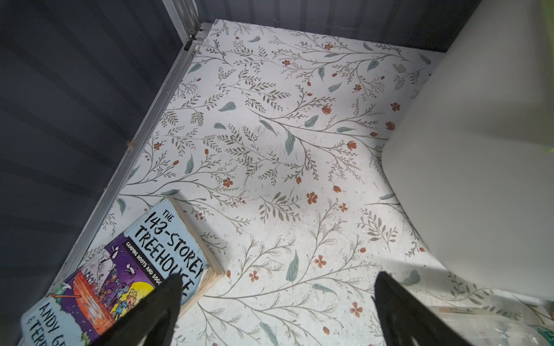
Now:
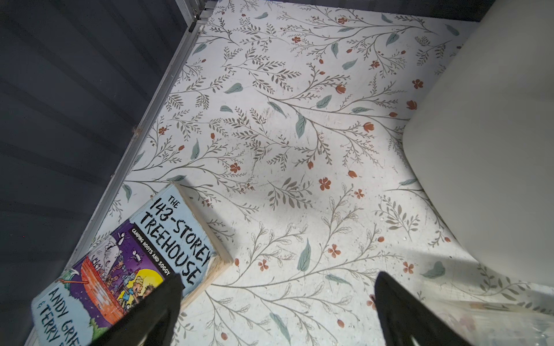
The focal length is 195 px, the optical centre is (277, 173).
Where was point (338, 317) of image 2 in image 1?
[323, 324]
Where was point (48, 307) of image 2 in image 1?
[39, 322]
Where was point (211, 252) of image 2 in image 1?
[204, 264]
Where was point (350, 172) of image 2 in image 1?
[335, 187]
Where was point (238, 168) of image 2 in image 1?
[230, 182]
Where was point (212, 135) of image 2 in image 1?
[206, 151]
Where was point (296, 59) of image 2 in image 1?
[286, 81]
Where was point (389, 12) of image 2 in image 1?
[370, 41]
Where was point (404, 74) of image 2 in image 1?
[383, 98]
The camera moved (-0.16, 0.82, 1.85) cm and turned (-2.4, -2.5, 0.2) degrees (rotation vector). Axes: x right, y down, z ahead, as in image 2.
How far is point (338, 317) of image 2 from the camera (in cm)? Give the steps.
In image 1: (323, 324)
Lens distortion: small, but non-square pixels can throw off triangulation
Depth by eye ≈ 21.3 cm
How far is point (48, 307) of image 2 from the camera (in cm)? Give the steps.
In image 1: (39, 322)
Lens distortion: small, but non-square pixels can throw off triangulation
Depth by eye ≈ 21.7 cm
